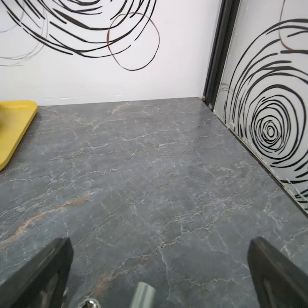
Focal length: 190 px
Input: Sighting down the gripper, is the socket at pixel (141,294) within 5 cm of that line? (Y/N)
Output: N
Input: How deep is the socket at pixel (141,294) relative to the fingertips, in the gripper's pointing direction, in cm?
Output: About 2.3 cm.
